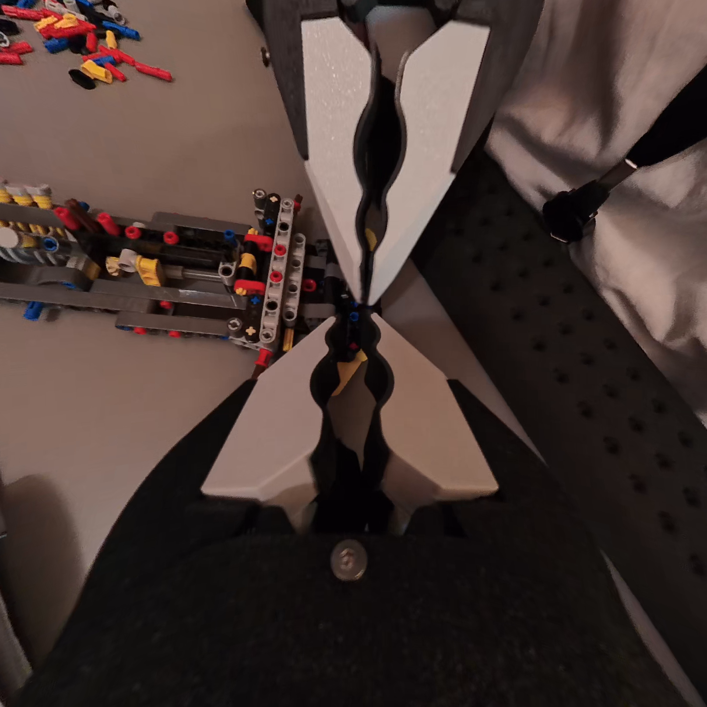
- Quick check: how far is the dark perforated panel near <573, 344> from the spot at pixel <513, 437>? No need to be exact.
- 5 in
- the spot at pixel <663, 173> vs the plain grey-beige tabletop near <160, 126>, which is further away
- The plain grey-beige tabletop near <160, 126>
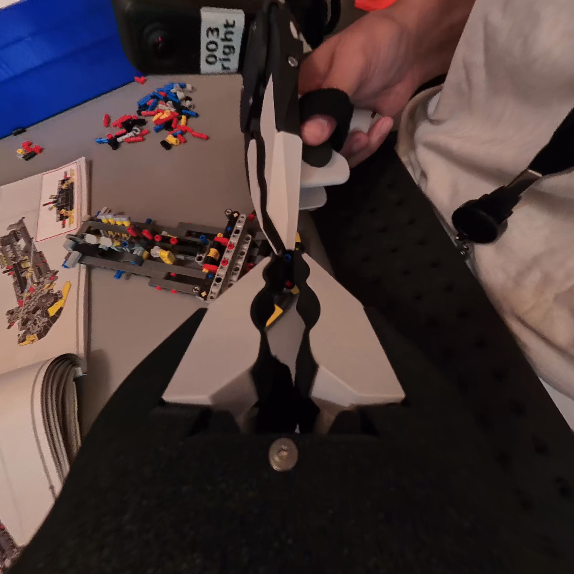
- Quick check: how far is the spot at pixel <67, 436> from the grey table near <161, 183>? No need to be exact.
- 10 in
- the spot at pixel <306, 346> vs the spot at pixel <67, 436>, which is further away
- The spot at pixel <67, 436>
